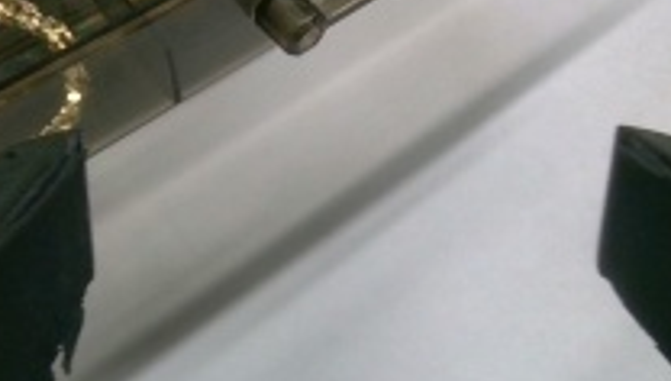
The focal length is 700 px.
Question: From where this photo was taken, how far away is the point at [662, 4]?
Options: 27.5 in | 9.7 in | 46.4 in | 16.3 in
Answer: 9.7 in

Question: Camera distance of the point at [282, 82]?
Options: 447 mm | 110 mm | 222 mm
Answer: 222 mm

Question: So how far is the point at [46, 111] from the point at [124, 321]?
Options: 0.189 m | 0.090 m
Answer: 0.090 m

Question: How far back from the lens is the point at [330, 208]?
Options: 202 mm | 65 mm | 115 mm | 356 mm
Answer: 202 mm

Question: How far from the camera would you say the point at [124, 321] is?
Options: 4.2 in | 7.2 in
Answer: 7.2 in

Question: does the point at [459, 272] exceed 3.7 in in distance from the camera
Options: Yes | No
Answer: Yes

